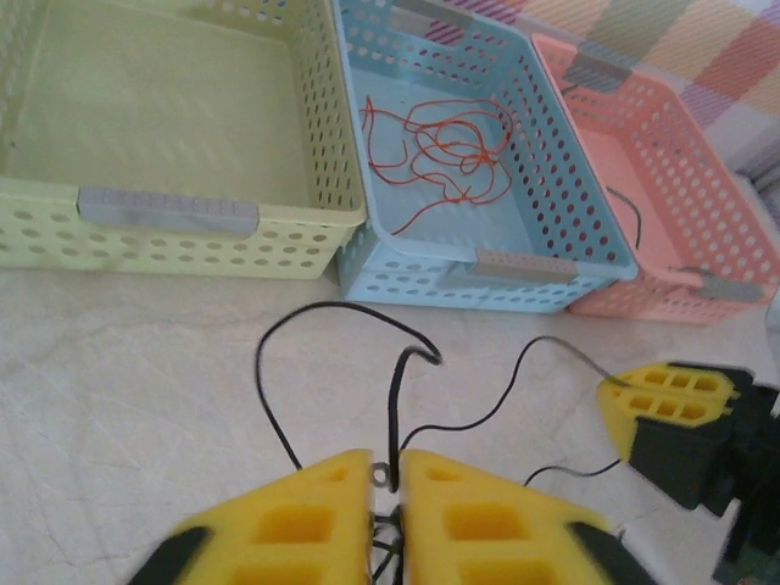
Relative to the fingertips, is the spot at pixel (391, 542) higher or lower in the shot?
lower
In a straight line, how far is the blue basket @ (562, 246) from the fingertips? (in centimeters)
35
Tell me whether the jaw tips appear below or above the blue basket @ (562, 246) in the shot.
below
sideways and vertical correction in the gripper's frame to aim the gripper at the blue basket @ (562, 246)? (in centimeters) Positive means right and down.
(15, 7)
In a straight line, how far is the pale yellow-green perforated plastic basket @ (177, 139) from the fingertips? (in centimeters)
33
